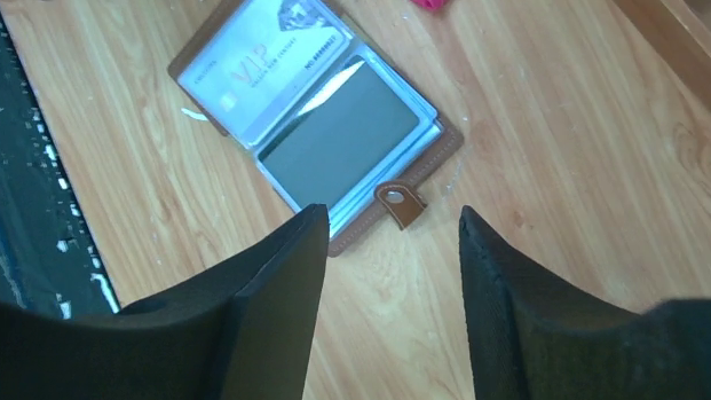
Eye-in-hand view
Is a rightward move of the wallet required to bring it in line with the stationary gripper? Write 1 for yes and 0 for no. 1
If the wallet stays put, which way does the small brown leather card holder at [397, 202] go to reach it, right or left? Left.
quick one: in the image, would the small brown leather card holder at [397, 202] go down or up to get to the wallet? Up.
